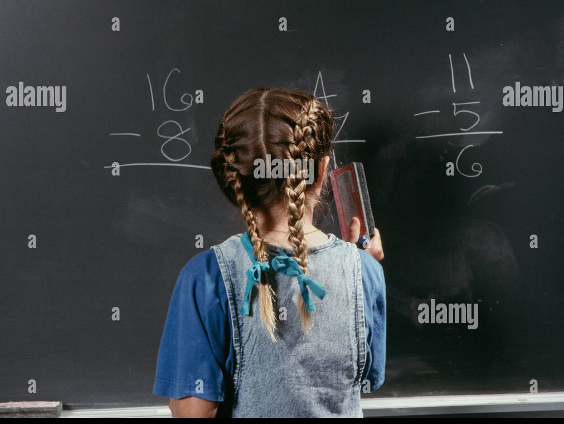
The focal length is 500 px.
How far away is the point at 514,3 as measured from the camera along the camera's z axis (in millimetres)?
1253

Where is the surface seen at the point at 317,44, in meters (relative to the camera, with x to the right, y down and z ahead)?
(0.09, -0.42, 1.23)

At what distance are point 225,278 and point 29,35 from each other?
84cm

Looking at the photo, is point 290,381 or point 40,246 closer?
point 290,381

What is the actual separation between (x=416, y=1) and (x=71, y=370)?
1258 millimetres

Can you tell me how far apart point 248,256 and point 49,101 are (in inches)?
28.3

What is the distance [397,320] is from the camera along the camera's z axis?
1.28 metres

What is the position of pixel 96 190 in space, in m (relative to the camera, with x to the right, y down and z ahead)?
(-0.46, -0.05, 1.23)

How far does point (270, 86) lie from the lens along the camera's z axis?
48.6 inches

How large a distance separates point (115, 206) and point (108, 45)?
0.40 meters

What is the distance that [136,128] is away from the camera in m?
1.23

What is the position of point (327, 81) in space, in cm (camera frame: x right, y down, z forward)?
(12, -33, 124)

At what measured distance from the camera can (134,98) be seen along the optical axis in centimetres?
123

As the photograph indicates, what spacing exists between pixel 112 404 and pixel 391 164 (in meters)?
0.92

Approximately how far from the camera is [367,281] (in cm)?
90

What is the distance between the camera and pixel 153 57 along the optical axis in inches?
48.1

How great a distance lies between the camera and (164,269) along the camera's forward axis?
1.25 m

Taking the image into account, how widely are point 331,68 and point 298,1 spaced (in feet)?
0.61

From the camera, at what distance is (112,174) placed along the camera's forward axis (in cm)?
123

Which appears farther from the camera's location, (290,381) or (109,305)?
(109,305)

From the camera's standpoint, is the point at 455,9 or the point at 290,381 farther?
the point at 455,9
